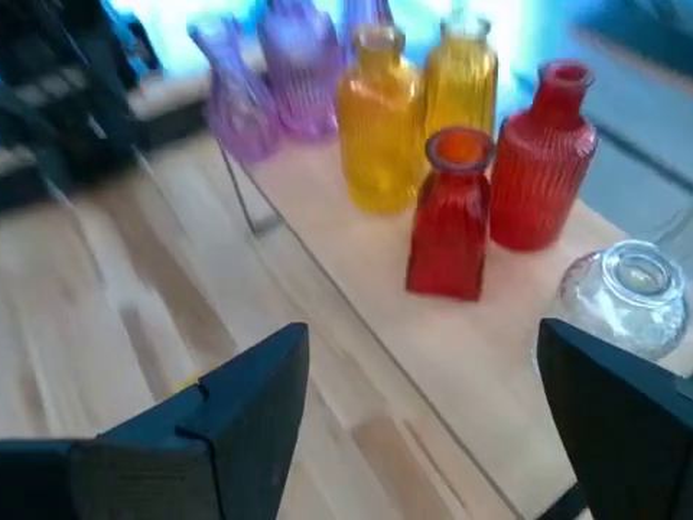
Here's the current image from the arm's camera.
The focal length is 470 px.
To get to the yellow vase at (378,91), must the red vase at (546,149) move right or left in the picture? Left
Based on this camera view, which vertical direction (up or down) moves the gripper away from the yellow vase at (378,91)? Down
Would the gripper fingertips overshoot the yellow vase at (378,91) given a forward move of 0.53 m? Return a boolean. True
